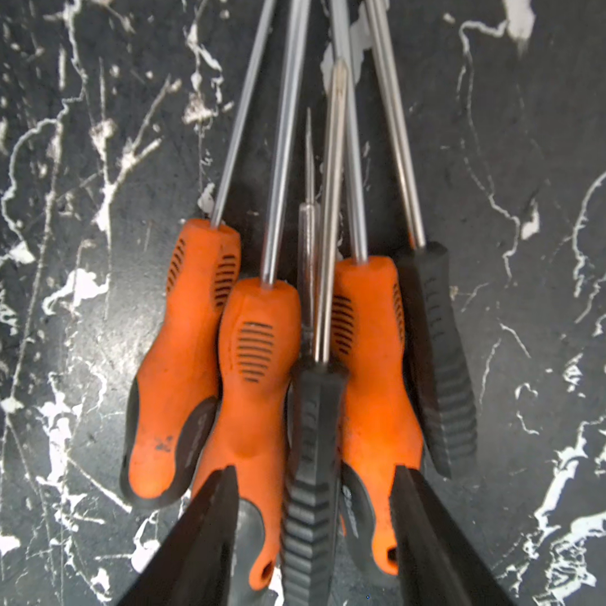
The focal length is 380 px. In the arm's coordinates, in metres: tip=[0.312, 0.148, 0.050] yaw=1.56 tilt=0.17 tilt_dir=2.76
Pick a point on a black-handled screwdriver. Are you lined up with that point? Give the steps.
Black-handled screwdriver: pixel (317, 409)
Going straight down, the gripper lands at: (319, 461)
Gap right in the picture ≈ -0.001 m
Gap up in the picture ≈ 0.014 m
Picture right, in the arm's axes = (cos(yaw), sin(yaw)) = (cos(1.56), sin(1.56)) = (0.011, 1.000)
Picture up, in the arm's axes = (-sin(yaw), cos(yaw)) = (-1.000, 0.011)
Move = gap right × picture right + gap up × picture up = -0.001 × (0.011, 1.000) + 0.014 × (-1.000, 0.011) = (-0.014, -0.001) m
Goal = tip + move = (0.312, 0.148) + (-0.014, -0.001) = (0.298, 0.147) m
Distance to move = √((-0.014)² + (-0.001)²) = 0.014 m
Lined up (within 0.02 m)? 0.014 < 0.02, so yes
